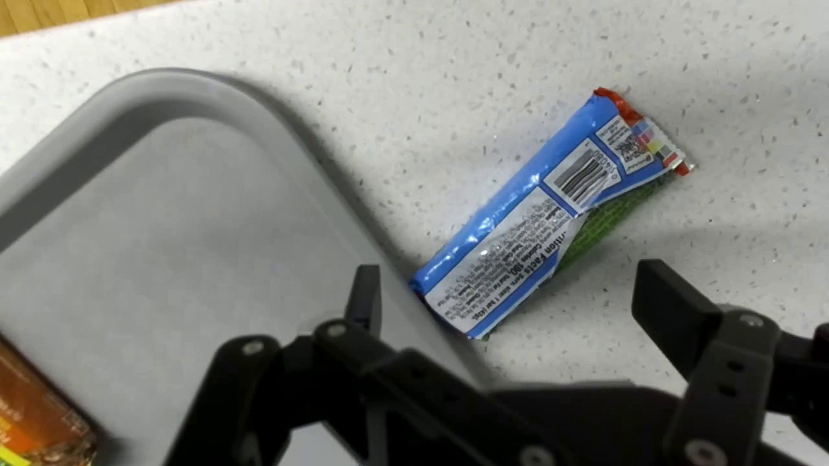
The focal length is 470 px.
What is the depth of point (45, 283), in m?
0.235
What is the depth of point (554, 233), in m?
0.196
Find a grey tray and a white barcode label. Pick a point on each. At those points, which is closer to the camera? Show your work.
Grey tray: at (185, 241), depth ≈ 22.3 cm
White barcode label: at (585, 173), depth ≈ 18.6 cm
Depths: 18.6 < 22.3
Closer to the camera: white barcode label
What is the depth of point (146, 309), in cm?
23.7
